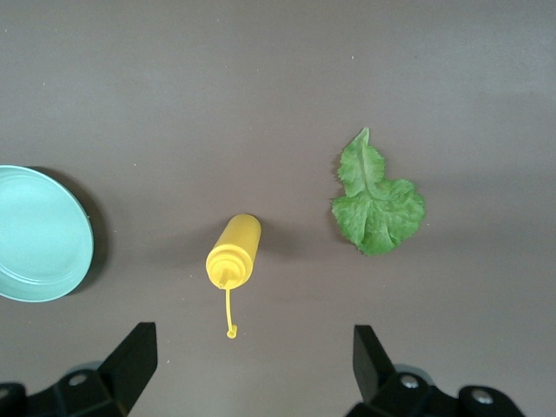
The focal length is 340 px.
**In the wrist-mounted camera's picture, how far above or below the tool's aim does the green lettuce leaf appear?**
A correction of 2.1 centimeters up.

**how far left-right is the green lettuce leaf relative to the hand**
From here, 14.8 centimeters right.

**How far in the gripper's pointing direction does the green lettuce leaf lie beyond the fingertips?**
29.7 centimeters forward.

